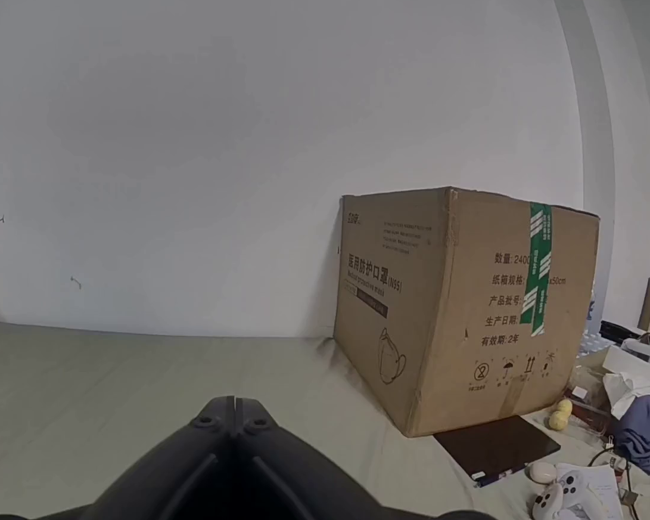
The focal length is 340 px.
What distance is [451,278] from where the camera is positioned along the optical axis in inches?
23.88

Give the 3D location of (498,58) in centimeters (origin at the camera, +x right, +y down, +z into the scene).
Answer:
(85.4, -88.4, 128.4)

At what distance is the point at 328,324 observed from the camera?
1.226 meters

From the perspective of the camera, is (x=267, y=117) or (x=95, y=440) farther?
(x=267, y=117)

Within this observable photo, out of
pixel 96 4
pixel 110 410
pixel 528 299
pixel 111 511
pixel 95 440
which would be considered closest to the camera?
pixel 111 511

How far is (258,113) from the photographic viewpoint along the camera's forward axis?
3.427 feet

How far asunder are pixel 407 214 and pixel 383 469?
50.6 centimetres

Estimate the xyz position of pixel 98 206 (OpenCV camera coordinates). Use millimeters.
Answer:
(-739, -185, 933)

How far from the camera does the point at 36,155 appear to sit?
0.833 m

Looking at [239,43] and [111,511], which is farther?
[239,43]

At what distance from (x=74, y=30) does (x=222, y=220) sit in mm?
925

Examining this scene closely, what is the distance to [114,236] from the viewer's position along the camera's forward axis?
37.96 inches

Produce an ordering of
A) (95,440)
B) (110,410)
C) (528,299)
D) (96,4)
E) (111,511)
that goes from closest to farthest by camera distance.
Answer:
1. (111,511)
2. (95,440)
3. (110,410)
4. (528,299)
5. (96,4)

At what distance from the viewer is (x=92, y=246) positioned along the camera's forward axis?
3.102 ft

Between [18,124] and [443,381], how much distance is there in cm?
150.2

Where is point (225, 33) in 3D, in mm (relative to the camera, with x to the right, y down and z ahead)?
(-294, -788, 968)

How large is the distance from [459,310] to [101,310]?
3.554 ft

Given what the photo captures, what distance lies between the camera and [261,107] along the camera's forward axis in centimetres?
104.4

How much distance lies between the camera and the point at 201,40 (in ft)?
3.113

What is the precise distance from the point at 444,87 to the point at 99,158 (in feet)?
4.313

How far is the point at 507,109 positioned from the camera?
4.362ft

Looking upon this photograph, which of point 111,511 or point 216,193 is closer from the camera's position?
point 111,511

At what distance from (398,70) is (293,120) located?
0.470 meters
